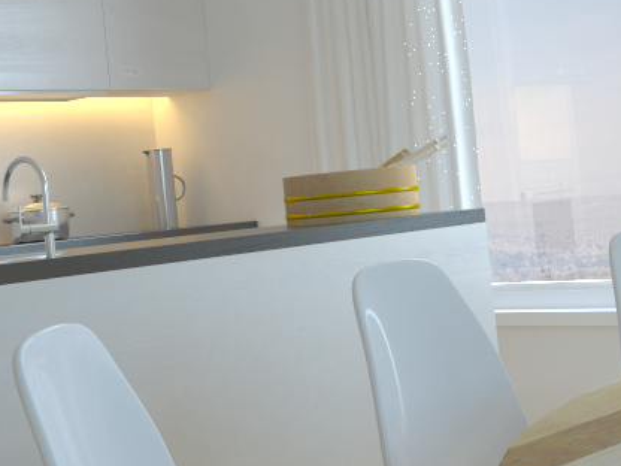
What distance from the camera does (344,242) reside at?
10.8 feet

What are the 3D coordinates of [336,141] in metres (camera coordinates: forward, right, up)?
(5.33, 0.10, 0.37)

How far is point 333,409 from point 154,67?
2.71 m

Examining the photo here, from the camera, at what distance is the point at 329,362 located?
323 cm

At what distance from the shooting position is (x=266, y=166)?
5.68 metres

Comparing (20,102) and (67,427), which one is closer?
(67,427)

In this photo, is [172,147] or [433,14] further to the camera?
[172,147]

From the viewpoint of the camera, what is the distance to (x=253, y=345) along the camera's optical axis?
3033 millimetres

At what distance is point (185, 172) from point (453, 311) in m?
3.73

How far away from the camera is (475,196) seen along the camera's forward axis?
16.3ft

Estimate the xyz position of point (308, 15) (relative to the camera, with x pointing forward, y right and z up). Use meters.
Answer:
(5.37, -0.01, 0.88)

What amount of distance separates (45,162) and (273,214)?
3.31 ft

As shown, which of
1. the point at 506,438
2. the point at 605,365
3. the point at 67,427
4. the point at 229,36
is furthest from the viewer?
the point at 229,36

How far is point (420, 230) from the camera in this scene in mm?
3550

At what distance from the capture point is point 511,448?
1489 mm

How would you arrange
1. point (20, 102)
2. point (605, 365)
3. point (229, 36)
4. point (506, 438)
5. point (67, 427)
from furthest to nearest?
point (229, 36)
point (20, 102)
point (605, 365)
point (506, 438)
point (67, 427)

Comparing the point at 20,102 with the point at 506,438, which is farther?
the point at 20,102

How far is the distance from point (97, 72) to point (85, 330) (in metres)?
3.86

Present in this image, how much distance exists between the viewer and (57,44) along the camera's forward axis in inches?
204

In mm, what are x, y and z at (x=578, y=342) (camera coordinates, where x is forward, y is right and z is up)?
(4805, 934, -383)

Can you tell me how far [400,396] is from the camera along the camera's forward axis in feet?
7.24

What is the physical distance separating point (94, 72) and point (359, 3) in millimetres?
1103

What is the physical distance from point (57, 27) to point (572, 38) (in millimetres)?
1976
